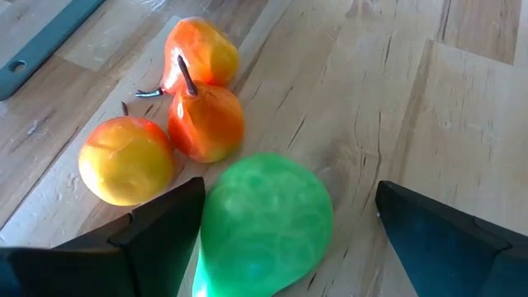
> The green fruit @ (x=262, y=221), left of the hand or right of it?
left
